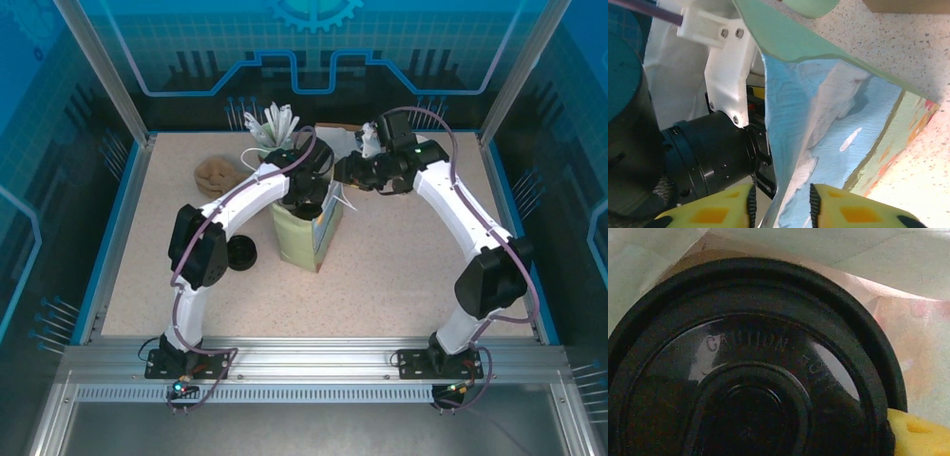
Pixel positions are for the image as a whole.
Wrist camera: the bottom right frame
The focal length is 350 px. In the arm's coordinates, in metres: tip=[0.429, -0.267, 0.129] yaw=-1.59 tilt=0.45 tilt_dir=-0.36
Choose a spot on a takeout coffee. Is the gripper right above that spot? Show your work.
Takeout coffee: pixel (748, 383)
Where the gripper would land: (743, 429)
Offset right in the picture ≈ 0.000 m
Offset up in the picture ≈ 0.016 m
Picture right, in the arm's axes = (cos(yaw), sin(yaw)) = (cos(-1.59), sin(-1.59)) = (-0.019, -1.000)
Picture up, in the arm's axes = (-sin(yaw), cos(yaw)) = (1.000, -0.019)
Move = offset right * picture right + offset up * picture up = 0.000 * (-0.019, -1.000) + 0.016 * (1.000, -0.019) = (0.016, 0.000) m
Goal = tip + move = (0.429, -0.267) + (0.016, 0.000) = (0.445, -0.267) m
Distance to move = sqrt(0.016^2 + 0.000^2) = 0.016 m
Lined up (within 0.02 m)? 0.016 < 0.02, so yes
